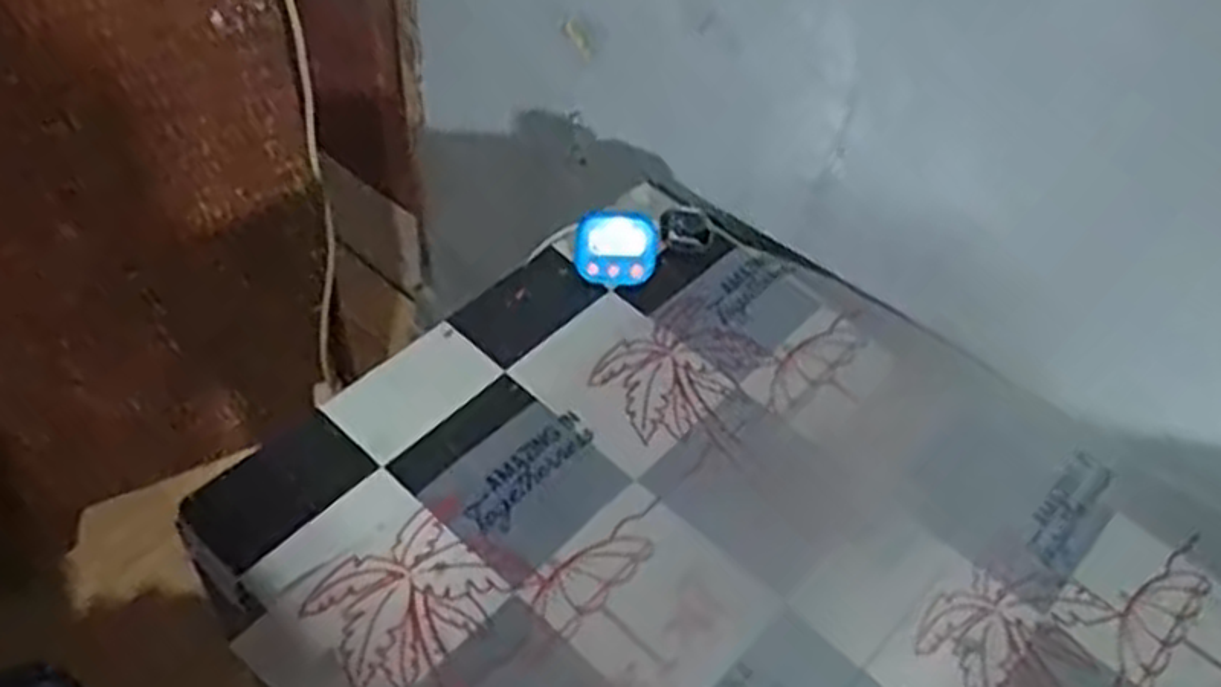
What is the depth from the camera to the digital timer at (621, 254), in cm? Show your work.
Opposite edges: (572, 250), (660, 250)
Physical size parallel to the image plane ≈ 7.5 cm
Size in the image = 660 - 572 = 88 px
Focal length ≈ 1050 px
Distance = focal length * physical size / size in the image = 1050 * 7.5 / 88 = 89.5 cm
